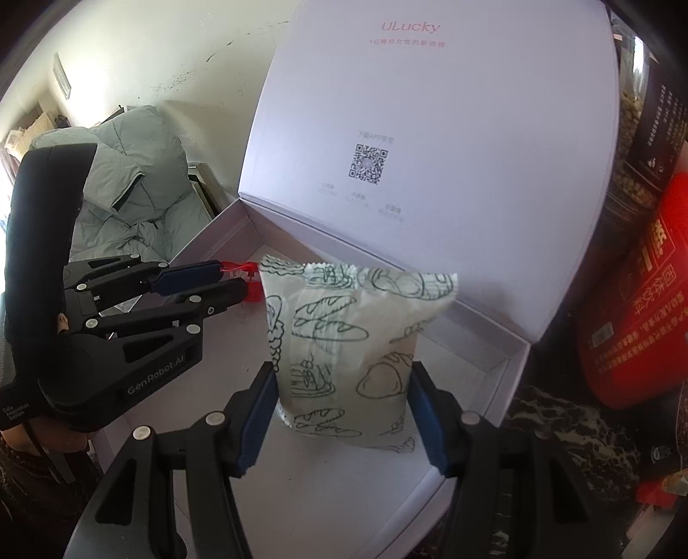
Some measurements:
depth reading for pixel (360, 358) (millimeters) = 95
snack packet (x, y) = (348, 344)
